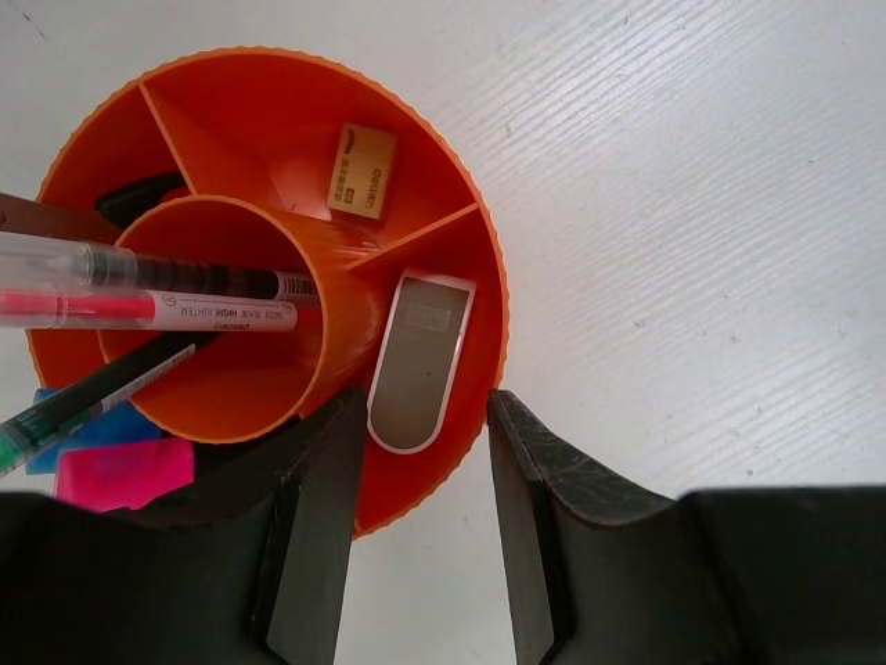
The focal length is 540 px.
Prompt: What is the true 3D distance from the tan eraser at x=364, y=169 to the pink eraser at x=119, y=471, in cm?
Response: 12.6 cm

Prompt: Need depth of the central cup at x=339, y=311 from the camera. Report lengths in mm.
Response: 137 mm

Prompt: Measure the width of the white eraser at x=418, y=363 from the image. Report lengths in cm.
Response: 2.6 cm

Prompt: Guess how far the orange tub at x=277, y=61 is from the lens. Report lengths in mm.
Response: 146 mm

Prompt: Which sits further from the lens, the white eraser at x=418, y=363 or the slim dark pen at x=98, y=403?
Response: The white eraser

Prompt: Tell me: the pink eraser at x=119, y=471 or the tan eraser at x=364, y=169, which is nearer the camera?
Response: The pink eraser

